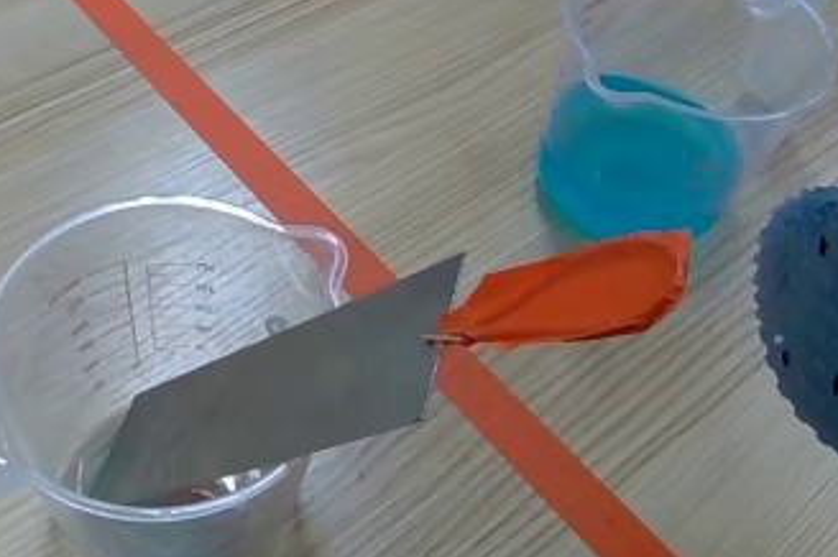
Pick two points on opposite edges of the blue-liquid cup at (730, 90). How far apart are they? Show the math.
Physical size ≈ 8.9 cm
Endpoints: (558, 90), (829, 90)
Size in pixels = 829 - 558 = 271 px
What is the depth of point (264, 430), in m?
0.241
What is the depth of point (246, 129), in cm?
42.7
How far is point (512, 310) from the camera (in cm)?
19.9
